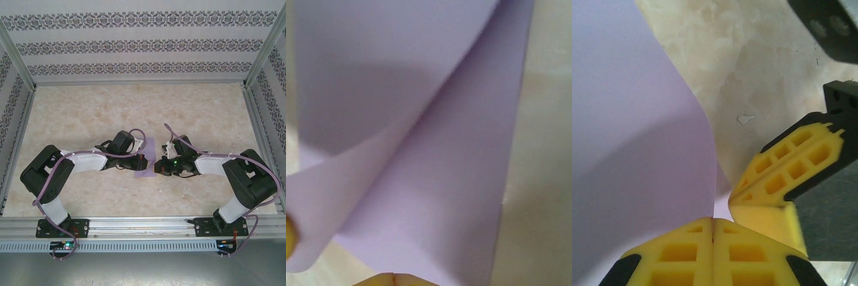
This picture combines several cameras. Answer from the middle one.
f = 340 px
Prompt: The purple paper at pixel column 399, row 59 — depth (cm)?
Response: Roughly 9.9 centimeters

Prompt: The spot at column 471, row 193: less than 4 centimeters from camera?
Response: Nope

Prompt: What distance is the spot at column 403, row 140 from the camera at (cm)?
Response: Roughly 10.3 centimeters

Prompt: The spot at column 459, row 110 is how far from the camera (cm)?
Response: Roughly 8.8 centimeters

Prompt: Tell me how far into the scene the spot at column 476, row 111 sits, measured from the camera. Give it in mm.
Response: Roughly 84 millimeters

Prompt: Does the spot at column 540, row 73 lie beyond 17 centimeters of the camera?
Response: Nope

